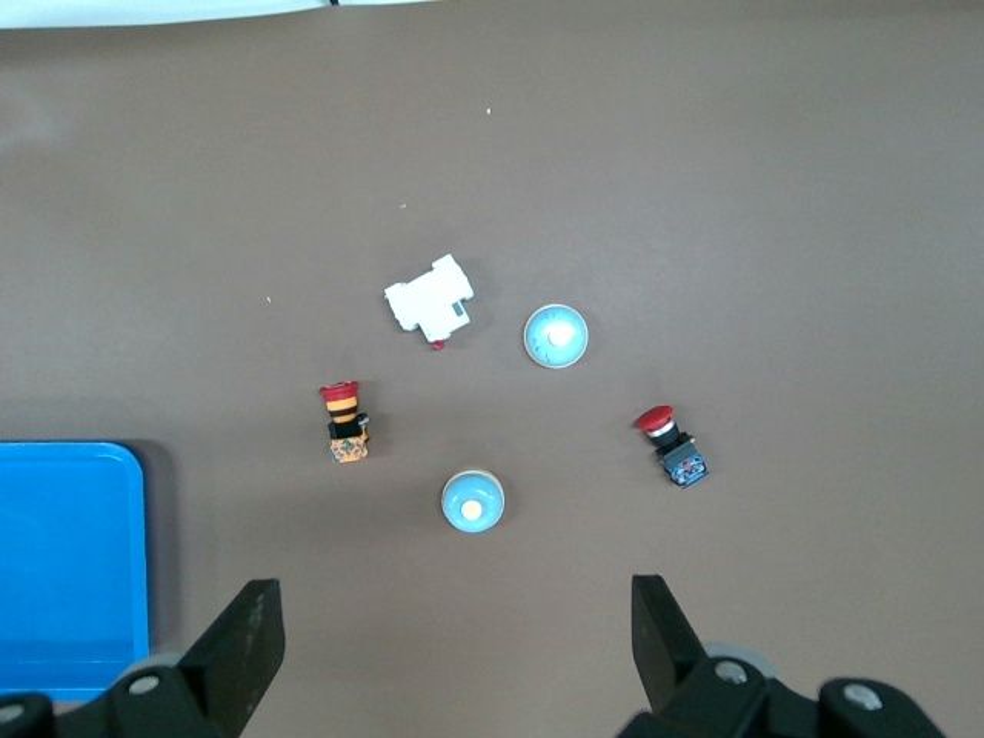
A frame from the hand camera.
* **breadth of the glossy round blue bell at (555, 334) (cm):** 6.1
